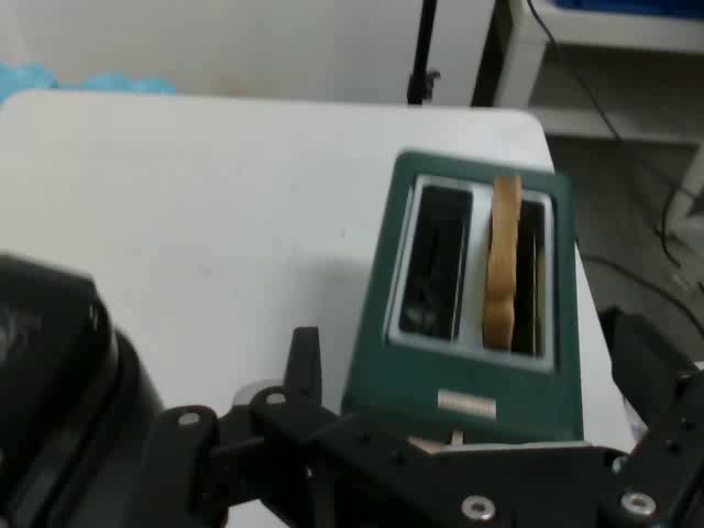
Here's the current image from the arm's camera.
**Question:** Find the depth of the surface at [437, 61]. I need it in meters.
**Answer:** 1.318 meters, roughly.

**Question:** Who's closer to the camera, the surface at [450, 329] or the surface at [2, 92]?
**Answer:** The surface at [450, 329] is the nearer one.

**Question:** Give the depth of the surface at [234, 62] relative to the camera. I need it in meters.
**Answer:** The surface at [234, 62] sits about 1.289 meters away.

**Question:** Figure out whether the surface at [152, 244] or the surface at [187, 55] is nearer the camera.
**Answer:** Looks like the surface at [152, 244].

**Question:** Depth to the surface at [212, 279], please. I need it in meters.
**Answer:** The surface at [212, 279] sits about 0.599 meters away.

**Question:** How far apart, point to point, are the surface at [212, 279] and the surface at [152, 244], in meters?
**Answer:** It comes to 0.073 meters.

